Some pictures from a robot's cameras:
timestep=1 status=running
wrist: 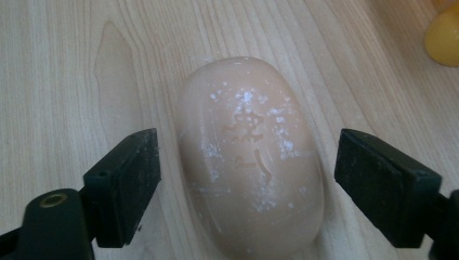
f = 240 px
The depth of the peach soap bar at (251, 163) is 90 mm.
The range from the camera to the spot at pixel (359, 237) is 108 mm.
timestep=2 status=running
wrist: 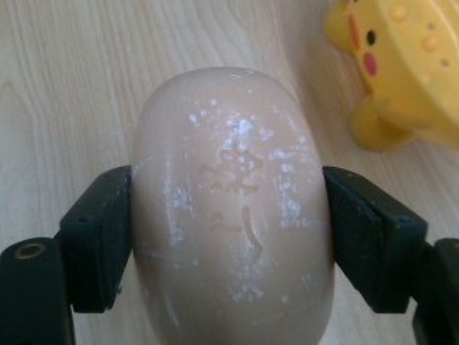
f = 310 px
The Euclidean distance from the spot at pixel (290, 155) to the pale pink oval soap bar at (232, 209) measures 22 mm.
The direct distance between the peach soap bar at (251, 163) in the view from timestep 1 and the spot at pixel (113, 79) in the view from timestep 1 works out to 93 mm.
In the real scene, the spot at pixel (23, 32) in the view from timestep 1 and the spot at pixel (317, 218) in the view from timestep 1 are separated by 186 mm, point to point.
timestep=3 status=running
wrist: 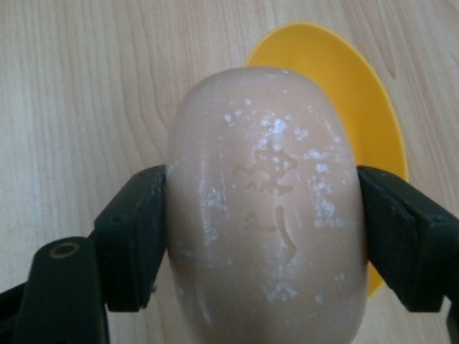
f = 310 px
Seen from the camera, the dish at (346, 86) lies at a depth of 151 mm.
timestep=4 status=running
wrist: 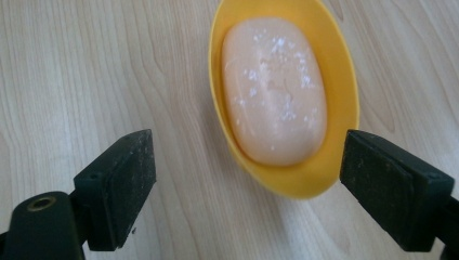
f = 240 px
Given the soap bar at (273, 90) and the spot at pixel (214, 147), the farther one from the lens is the spot at pixel (214, 147).
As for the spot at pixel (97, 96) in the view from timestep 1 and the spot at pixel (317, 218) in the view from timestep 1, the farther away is the spot at pixel (97, 96) in the view from timestep 1.
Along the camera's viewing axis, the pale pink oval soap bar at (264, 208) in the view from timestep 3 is 75 mm out.
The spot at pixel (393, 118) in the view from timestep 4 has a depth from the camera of 171 mm.
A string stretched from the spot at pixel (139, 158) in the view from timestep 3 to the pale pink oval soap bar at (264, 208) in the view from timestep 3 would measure 124 mm.
